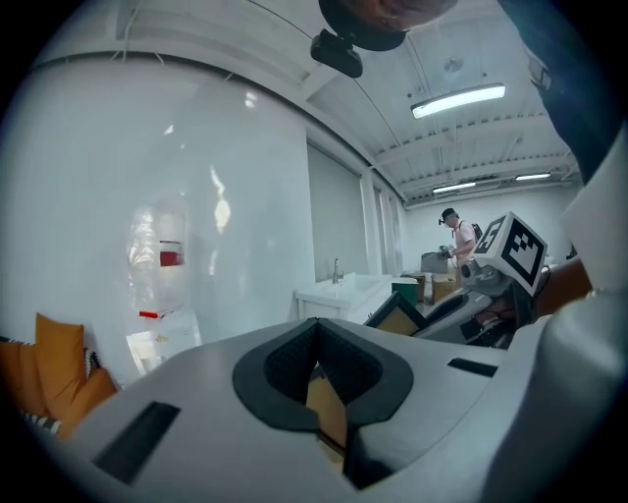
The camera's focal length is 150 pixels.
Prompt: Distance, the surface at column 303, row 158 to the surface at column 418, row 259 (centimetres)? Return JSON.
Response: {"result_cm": 464}

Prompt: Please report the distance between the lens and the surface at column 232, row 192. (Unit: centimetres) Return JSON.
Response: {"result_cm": 89}

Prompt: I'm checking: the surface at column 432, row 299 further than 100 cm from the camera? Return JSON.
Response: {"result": true}

